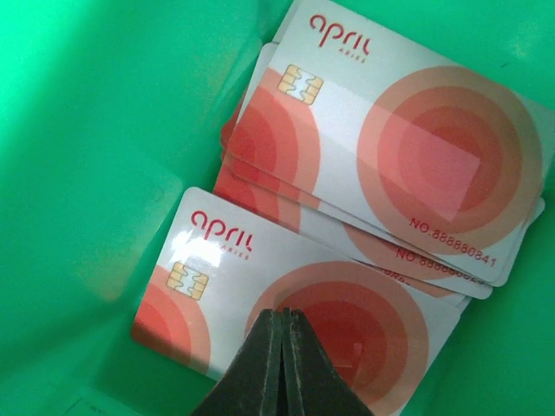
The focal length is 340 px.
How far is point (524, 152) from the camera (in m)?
0.098
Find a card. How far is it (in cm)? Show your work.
Location: (438, 155)
Edges: (266, 70), (533, 204)
Apparent size = sqrt((533 - 266)**2 + (204 - 70)**2) = 299 px
True size ~ 8.7 cm
Depth = focal length * true size / apparent size = 340 * 8.7 / 299 = 9.9 cm
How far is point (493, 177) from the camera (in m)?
0.098
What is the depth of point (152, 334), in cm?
10.1
